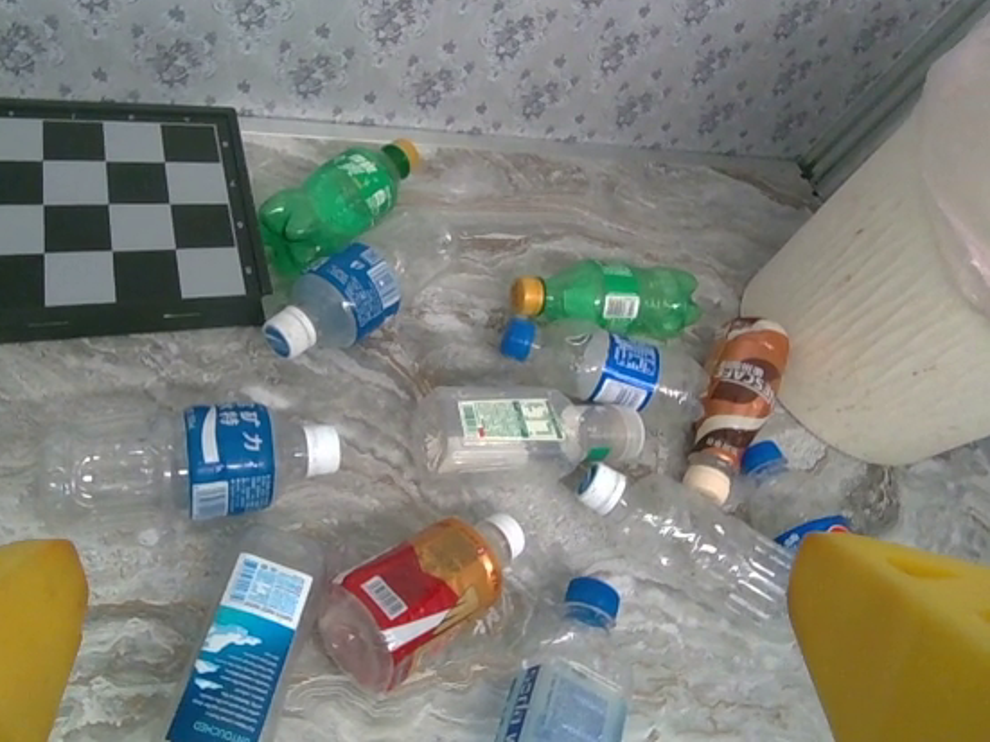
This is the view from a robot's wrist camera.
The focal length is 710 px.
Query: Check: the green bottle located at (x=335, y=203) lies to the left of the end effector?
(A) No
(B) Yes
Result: B
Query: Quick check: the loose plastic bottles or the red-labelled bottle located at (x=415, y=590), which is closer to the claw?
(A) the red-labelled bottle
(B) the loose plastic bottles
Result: A
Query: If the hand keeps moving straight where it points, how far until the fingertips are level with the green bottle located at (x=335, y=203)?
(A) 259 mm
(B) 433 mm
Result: B
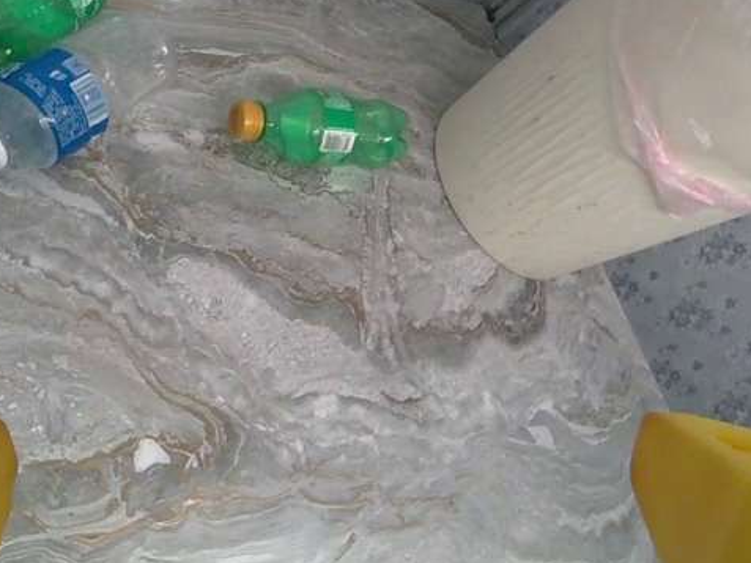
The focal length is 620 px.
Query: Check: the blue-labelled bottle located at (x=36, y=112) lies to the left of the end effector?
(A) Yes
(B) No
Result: A
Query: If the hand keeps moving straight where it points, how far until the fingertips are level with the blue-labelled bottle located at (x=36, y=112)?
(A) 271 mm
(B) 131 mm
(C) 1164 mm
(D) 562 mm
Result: A
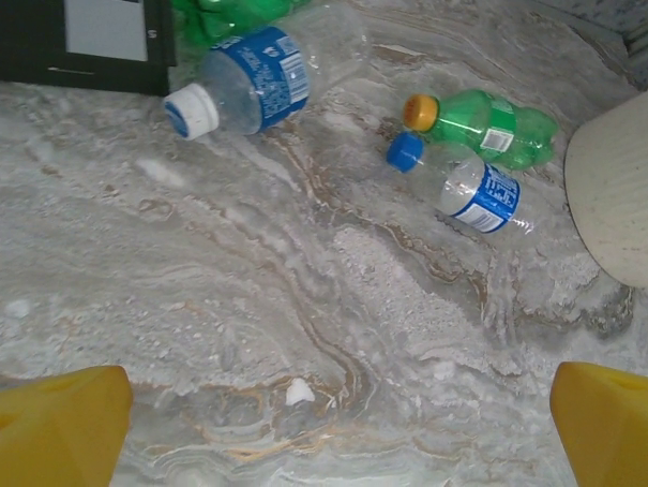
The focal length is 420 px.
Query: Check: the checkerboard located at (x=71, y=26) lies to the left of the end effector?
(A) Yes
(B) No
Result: A
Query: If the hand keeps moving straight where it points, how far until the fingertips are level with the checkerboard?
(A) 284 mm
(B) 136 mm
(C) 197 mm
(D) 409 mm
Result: C
